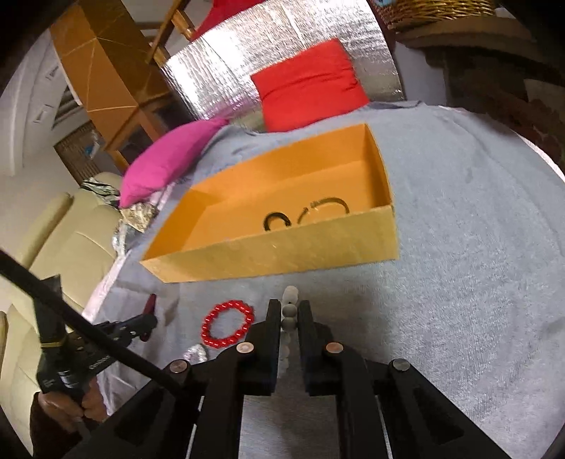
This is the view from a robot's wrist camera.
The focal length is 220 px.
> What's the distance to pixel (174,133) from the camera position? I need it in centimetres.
Looks like 60.7 centimetres.
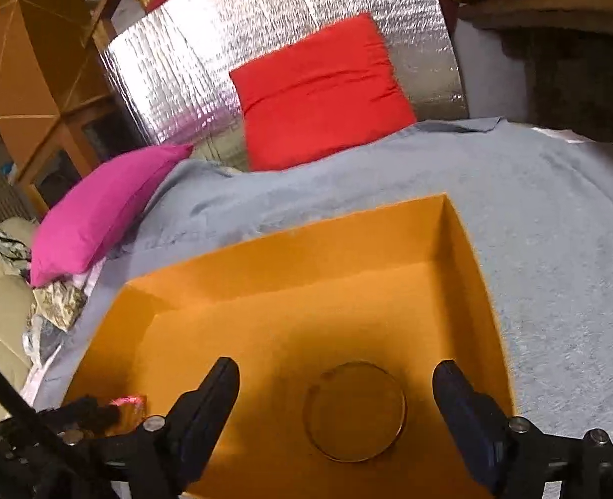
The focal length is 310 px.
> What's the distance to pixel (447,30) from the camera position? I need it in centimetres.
Looks like 59.8 centimetres.
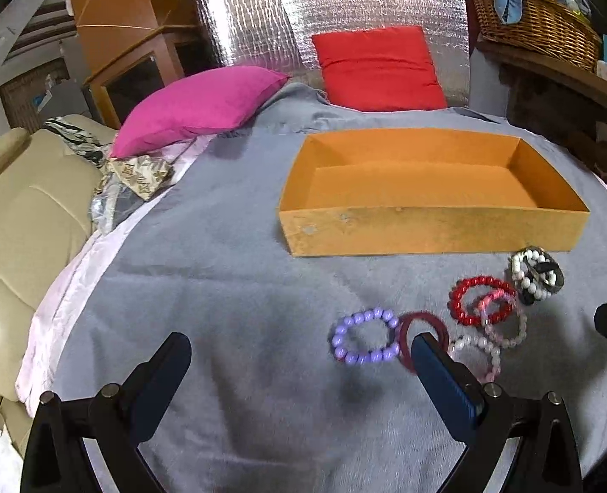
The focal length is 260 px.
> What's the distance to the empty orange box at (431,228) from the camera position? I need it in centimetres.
Looks like 21.4 centimetres.
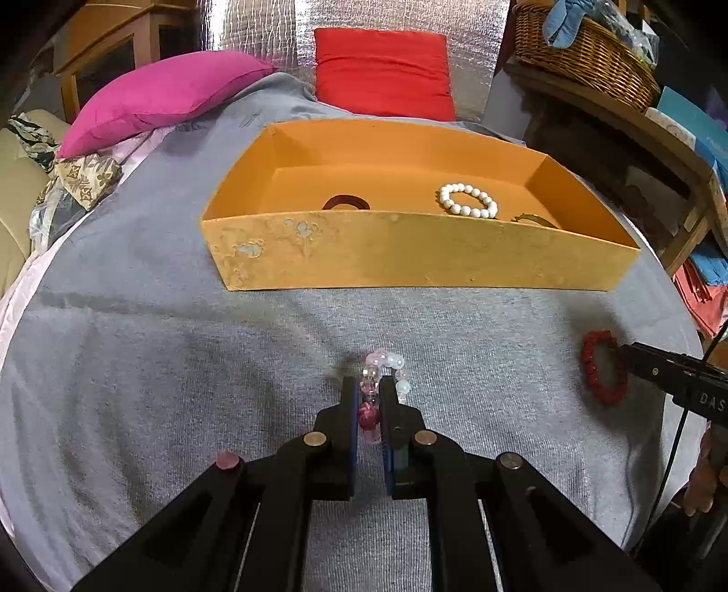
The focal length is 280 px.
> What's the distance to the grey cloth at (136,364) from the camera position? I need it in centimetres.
Looks like 13.4 centimetres.
